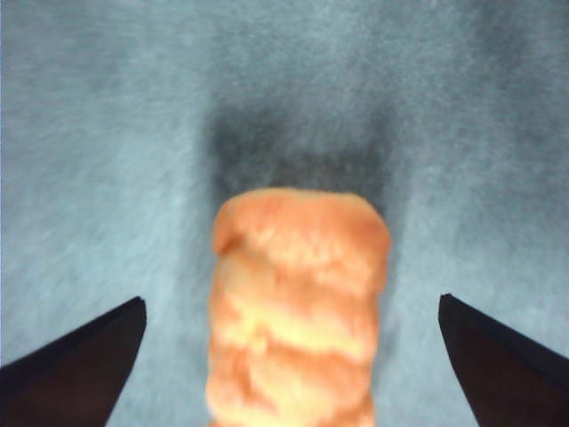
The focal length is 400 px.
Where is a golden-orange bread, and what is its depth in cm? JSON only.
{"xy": [300, 273], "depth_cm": 12.0}
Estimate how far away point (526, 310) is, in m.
0.15
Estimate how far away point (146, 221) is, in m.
0.16
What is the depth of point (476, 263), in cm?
15.3
